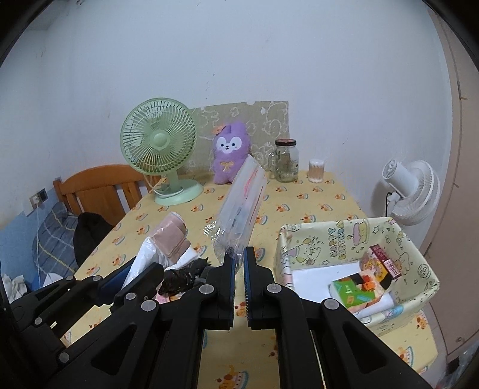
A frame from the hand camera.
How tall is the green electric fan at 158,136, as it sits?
about 29.8 centimeters
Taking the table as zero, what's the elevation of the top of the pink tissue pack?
about 16.6 centimeters
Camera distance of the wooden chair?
about 80.6 centimeters
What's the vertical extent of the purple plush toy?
about 18.3 centimeters
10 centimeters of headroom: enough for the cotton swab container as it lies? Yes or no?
yes
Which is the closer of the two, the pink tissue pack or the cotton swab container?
the pink tissue pack
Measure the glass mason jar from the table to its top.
about 13.4 centimeters
